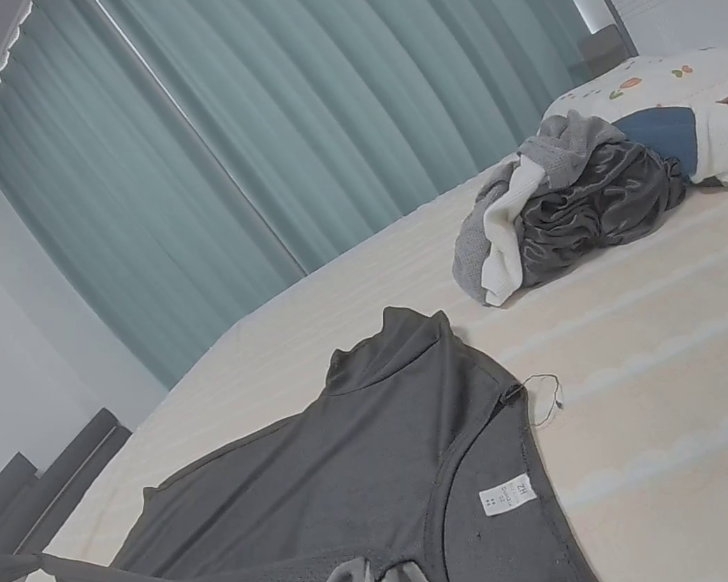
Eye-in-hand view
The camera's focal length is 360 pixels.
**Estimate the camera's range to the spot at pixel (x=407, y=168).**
153.3 cm

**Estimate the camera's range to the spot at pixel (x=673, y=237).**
30.0 cm

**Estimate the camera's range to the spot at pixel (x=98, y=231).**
197.1 cm

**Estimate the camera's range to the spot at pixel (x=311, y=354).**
62.0 cm

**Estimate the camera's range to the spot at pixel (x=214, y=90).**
148.0 cm

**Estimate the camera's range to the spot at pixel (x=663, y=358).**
19.7 cm

